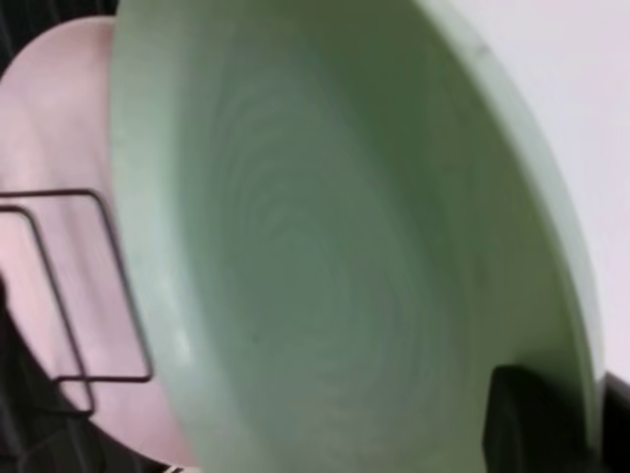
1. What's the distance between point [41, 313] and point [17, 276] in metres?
around 0.021 m
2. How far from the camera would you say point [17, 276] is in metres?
around 0.279 m
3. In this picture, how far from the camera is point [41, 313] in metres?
around 0.285 m
